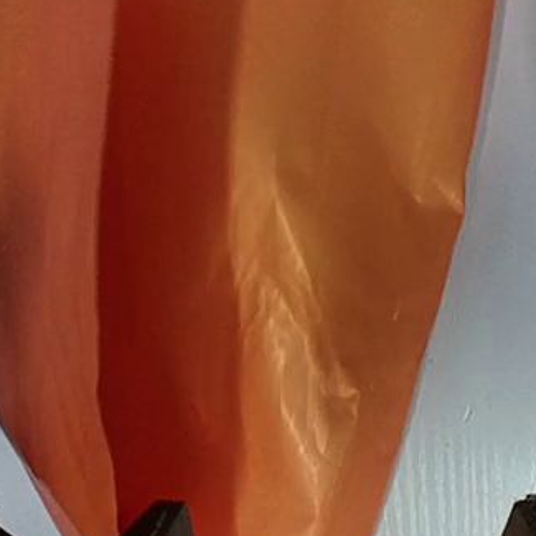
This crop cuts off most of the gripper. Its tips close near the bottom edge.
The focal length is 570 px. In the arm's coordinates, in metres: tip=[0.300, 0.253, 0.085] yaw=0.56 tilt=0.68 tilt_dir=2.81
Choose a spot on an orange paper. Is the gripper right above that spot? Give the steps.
Orange paper: at (197, 93)
Where the gripper would land: (482, 414)
Gap right in the picture ≈ -0.096 m
Gap up in the picture ≈ 0.112 m
Picture right, in the arm's axes = (cos(yaw), sin(yaw)) = (cos(0.56), sin(0.56)) = (0.847, 0.531)
Picture up, in the arm's axes = (-sin(yaw), cos(yaw)) = (-0.531, 0.847)
Move = gap right × picture right + gap up × picture up = -0.096 × (0.847, 0.531) + 0.112 × (-0.531, 0.847) = (-0.141, 0.044) m
Goal = tip + move = (0.300, 0.253) + (-0.141, 0.044) = (0.159, 0.297) m
Length of the move = √((-0.141)² + 0.044²) = 0.148 m
Lined up (within 0.02 m)? 0.148 ≥ 0.02, so no
